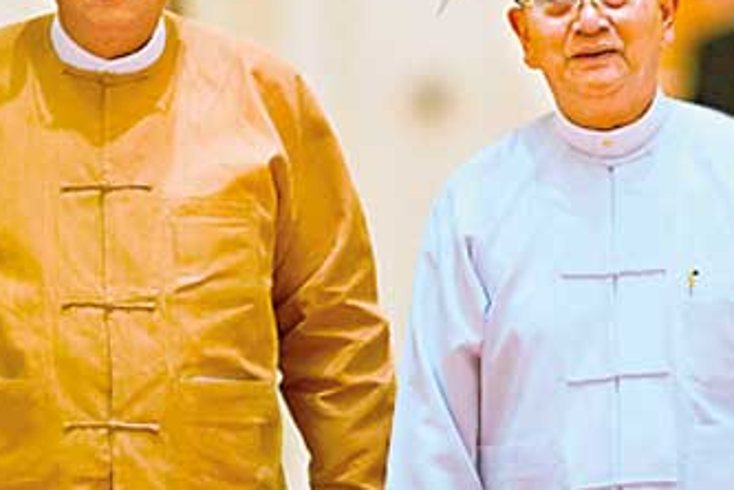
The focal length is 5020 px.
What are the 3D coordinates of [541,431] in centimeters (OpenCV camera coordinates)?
(24, 26, 687)

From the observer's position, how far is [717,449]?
6840 mm

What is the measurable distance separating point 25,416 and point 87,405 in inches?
3.5

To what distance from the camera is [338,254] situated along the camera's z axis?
7.48m

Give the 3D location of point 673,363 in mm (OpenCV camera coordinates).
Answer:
(417, 160, 6828)

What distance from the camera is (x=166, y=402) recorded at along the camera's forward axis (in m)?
7.14

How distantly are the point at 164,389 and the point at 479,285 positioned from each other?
500mm

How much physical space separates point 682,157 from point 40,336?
3.10 feet

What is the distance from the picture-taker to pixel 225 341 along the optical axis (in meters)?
7.22

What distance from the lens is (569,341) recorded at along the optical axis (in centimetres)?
685

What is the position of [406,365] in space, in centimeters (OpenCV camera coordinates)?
(6, 17, 702)

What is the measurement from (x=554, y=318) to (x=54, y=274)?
0.76 metres

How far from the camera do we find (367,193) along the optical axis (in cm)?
1784

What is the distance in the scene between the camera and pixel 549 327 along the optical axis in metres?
6.85

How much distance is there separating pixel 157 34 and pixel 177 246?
13.2 inches

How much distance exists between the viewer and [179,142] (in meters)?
7.27

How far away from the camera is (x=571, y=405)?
6.84m

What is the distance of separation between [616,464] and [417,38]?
1112 centimetres
